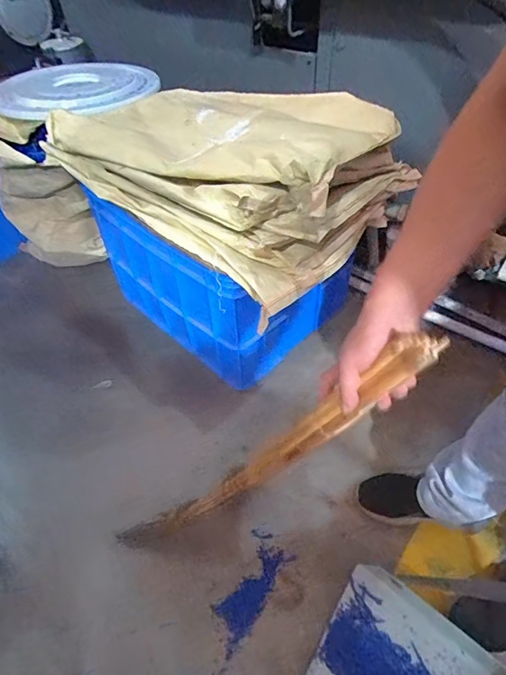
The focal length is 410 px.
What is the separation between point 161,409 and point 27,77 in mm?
1116

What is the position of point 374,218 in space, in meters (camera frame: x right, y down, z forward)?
(0.282, -0.276, 0.959)

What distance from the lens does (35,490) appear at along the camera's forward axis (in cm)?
94.1

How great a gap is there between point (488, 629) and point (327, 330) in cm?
76.7

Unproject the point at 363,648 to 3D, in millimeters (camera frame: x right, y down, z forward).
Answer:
(193, 544, 724)

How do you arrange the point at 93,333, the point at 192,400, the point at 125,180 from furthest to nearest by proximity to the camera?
the point at 93,333 > the point at 192,400 > the point at 125,180

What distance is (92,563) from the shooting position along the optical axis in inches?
33.44

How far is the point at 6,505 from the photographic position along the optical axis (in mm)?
923

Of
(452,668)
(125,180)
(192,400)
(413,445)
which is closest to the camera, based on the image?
(452,668)

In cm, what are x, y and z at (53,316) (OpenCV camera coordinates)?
(-62.4, -6.6, 129.8)

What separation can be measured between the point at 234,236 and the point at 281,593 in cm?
68.9

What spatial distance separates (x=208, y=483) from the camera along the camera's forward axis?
949 millimetres

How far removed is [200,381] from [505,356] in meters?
0.838

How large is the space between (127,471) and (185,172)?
0.664 metres

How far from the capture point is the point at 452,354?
116.0 centimetres

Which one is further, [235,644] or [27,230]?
[27,230]

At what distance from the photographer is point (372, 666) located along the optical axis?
2.330ft

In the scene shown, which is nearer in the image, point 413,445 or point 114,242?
point 413,445

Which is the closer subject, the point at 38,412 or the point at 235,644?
the point at 235,644

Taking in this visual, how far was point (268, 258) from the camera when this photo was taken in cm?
80.4

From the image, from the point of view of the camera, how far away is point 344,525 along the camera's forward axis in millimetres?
871

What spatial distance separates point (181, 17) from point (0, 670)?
5.693ft

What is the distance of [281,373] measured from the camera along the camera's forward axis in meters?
1.141
